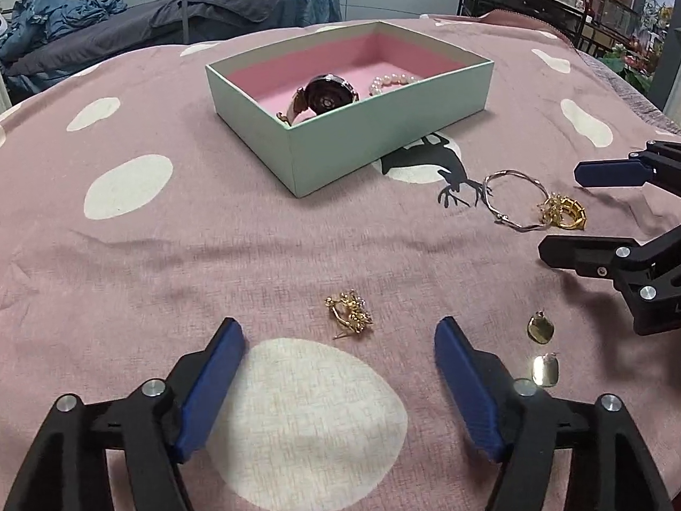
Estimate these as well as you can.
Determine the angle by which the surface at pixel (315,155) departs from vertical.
~1 deg
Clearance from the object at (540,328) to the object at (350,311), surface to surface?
~7.2 cm
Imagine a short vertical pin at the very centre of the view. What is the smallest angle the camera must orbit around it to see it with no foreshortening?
~50 deg
